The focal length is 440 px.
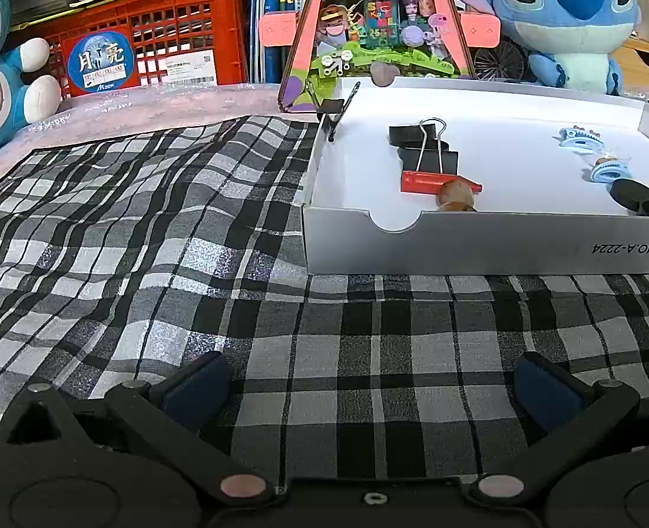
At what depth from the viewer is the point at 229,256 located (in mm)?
199

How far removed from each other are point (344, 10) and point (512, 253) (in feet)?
0.944

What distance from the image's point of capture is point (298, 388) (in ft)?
0.480

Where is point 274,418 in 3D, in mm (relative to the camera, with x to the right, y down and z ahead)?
(-17, 50, 137)

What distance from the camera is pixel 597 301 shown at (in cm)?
16.5

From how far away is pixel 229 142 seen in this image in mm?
296

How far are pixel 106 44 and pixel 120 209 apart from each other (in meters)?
0.328

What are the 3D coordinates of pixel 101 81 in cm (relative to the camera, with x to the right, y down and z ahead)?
(-28.4, -22.2, 46.4)

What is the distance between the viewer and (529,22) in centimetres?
32.3

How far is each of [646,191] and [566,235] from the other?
12.4 cm

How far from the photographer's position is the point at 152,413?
8.2 cm

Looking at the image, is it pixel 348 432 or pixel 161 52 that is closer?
pixel 348 432

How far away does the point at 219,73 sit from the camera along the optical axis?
450 millimetres

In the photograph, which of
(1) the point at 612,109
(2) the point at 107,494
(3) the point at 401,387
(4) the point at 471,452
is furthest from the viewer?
(1) the point at 612,109

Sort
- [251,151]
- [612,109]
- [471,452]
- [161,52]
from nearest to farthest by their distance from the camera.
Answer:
[471,452]
[251,151]
[612,109]
[161,52]

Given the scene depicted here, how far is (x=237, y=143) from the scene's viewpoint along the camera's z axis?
0.964 ft

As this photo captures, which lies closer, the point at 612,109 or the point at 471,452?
the point at 471,452

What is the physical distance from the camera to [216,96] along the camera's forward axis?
415 millimetres

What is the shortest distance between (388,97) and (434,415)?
0.287 metres

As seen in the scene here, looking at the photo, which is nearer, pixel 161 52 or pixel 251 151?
pixel 251 151

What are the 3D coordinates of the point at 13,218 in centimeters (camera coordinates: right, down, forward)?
(-21.4, -2.8, 24.4)

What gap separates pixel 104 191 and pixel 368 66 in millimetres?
244

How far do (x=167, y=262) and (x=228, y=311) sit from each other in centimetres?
4.4
